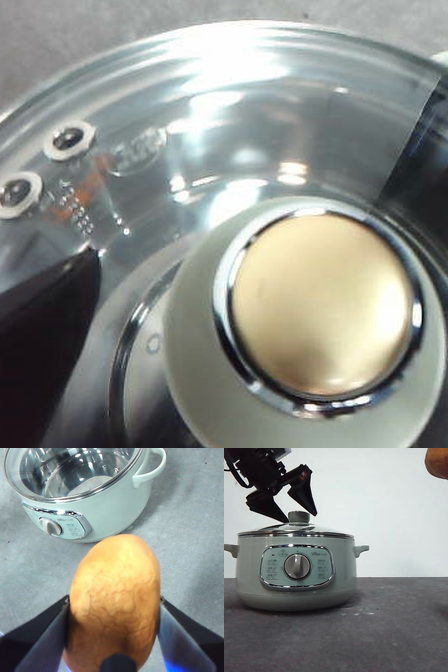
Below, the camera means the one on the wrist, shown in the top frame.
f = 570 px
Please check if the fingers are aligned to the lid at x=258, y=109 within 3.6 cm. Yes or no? Yes.
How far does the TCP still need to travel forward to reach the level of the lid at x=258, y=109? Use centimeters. About 10.6 cm.
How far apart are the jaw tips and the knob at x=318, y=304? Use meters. About 0.015 m.
